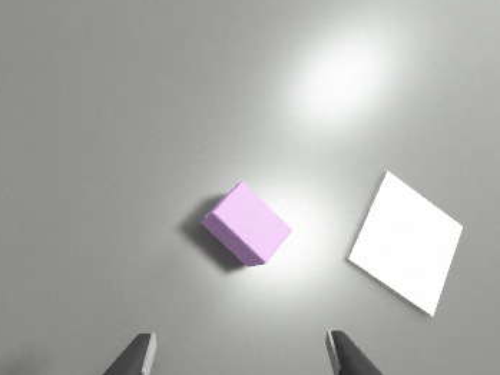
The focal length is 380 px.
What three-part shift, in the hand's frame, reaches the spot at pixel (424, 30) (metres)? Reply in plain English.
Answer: In the end effector's own frame, reaching the spot at pixel (424, 30) takes a move of 0.17 m right, 0.09 m up and 0.29 m forward.
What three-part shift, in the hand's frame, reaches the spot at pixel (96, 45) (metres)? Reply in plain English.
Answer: In the end effector's own frame, reaching the spot at pixel (96, 45) takes a move of 0.09 m left, 0.09 m up and 0.17 m forward.
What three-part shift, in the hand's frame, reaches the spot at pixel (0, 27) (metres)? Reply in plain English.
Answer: In the end effector's own frame, reaching the spot at pixel (0, 27) takes a move of 0.15 m left, 0.10 m up and 0.16 m forward.
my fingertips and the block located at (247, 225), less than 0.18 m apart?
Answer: yes
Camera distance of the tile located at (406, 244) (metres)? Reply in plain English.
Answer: The camera is separated from the tile located at (406, 244) by 0.29 m.
